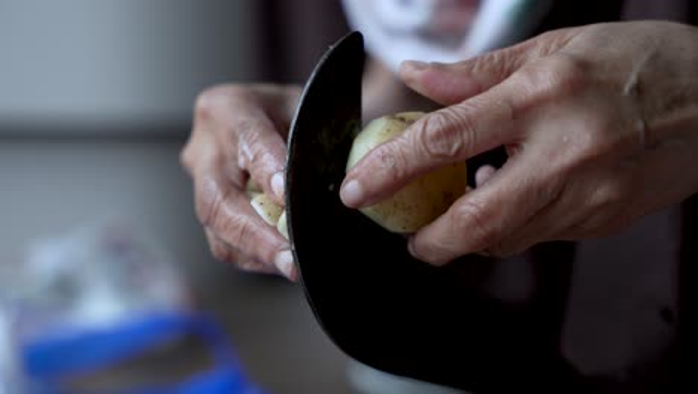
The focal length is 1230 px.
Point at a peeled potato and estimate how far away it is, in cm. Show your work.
Pixel: (413, 193)
Edge pixels: (370, 121), (433, 220)
Size in pixels = sqrt((433 - 370)^2 + (220 - 121)^2) = 117 px
Physical size ≈ 5.0 cm
Distance = focal length * physical size / size in pixels = 1230 * 5.0 / 117 = 52.6 cm
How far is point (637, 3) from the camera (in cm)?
61.9
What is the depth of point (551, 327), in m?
0.652
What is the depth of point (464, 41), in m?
0.711
